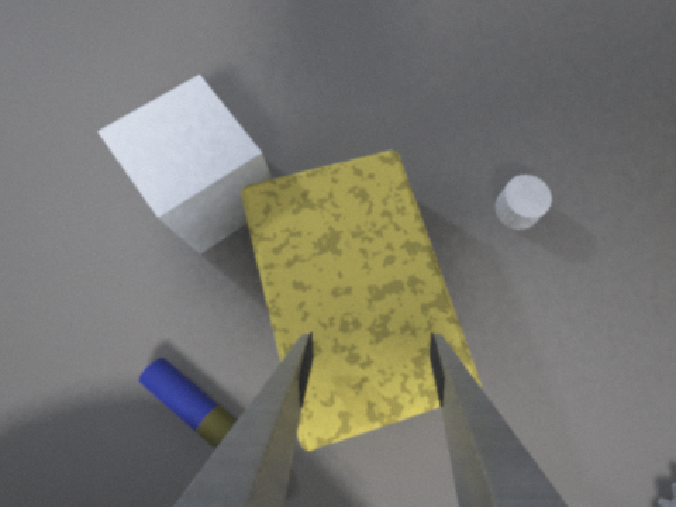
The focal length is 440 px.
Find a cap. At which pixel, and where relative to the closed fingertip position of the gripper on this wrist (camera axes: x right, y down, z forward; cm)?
(523, 202), offset (6.1, -4.6, 3.5)

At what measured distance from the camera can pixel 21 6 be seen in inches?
8.33

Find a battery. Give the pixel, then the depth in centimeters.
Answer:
(188, 402), 14.6 centimeters

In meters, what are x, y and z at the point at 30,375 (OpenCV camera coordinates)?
(-0.105, 0.042, 0.162)

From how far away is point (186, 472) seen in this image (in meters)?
0.150

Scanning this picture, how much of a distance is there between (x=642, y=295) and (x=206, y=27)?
0.219 m

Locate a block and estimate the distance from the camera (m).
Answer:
(189,162), 0.142 m

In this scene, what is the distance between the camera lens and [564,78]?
7.52 inches

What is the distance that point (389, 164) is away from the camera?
5.92 inches

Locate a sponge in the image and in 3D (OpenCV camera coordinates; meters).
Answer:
[354,292], at (0.005, 0.012, 0.137)

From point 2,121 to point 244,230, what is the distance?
4.40 inches

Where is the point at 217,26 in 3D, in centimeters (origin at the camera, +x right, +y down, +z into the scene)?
(-5.4, -10.4, 20.5)

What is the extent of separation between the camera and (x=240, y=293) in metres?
0.167

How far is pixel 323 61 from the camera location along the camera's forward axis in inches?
7.78

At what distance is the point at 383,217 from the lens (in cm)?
14.4

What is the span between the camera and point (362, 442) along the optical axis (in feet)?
0.491

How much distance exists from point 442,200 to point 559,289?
0.057 m

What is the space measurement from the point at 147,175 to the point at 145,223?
4.1 centimetres
